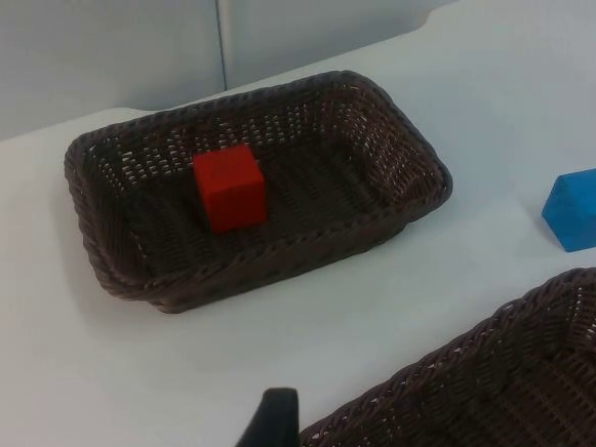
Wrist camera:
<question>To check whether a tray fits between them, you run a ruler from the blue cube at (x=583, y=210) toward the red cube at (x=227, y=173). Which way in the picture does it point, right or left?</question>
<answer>left</answer>
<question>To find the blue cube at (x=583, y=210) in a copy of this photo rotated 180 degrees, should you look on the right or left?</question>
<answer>left</answer>
